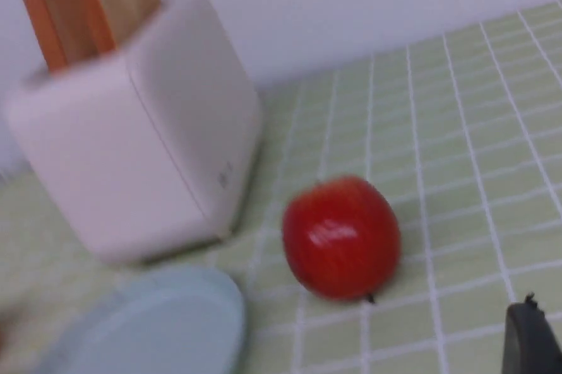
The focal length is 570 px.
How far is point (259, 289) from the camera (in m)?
0.45
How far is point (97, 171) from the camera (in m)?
0.45
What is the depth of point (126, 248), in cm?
49.8
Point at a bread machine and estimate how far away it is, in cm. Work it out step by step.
Location: (139, 152)
Edge pixels: (104, 58), (216, 239)
Size in pixels = √((216 − 104)² + (239 − 58)²) = 213 px
Physical size ≈ 17.0 cm
Distance from the camera = focal length × physical size / size in pixels = 570 × 17.0 / 213 = 45.5 cm
